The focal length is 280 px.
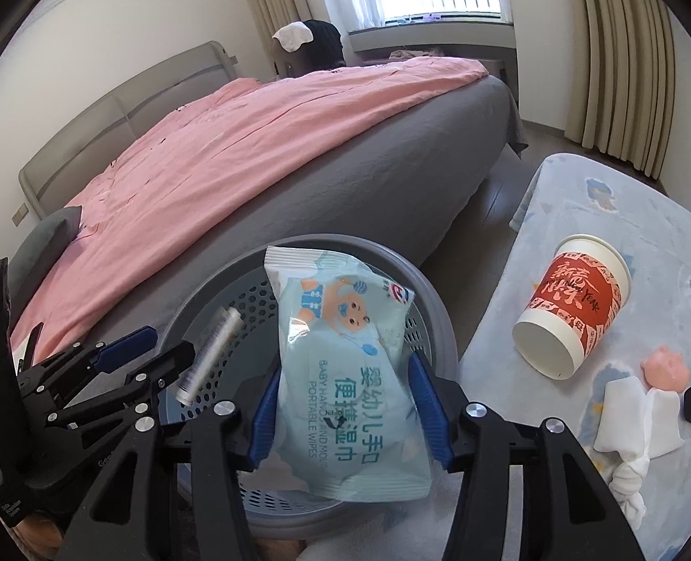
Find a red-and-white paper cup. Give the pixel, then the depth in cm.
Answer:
[574, 306], 12.0 cm

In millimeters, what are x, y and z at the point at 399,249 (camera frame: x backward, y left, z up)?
(-487, -95, 56)

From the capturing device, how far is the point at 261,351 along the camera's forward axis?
0.340 m

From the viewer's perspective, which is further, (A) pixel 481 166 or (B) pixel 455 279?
(B) pixel 455 279

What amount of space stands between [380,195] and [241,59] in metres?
2.597

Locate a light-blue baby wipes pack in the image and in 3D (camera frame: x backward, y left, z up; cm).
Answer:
[346, 367], at (-9.6, 0.0, -3.1)

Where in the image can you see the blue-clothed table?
(624, 208)

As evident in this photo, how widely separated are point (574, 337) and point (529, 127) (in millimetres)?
2015

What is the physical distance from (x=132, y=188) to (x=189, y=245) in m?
0.431

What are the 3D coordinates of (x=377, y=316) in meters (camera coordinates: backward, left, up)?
(-0.120, -0.014, -0.016)

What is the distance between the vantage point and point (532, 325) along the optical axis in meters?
0.136

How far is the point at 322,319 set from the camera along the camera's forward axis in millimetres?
106

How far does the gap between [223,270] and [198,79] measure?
222.7 centimetres

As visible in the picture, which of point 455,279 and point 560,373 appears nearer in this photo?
point 560,373

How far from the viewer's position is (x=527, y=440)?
0.203 ft

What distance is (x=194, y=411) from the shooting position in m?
0.232

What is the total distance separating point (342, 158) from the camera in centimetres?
38.6

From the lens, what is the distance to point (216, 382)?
28.6 cm

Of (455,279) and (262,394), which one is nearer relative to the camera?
(262,394)

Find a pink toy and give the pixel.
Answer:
(665,367)

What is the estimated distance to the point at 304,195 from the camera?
0.349 m
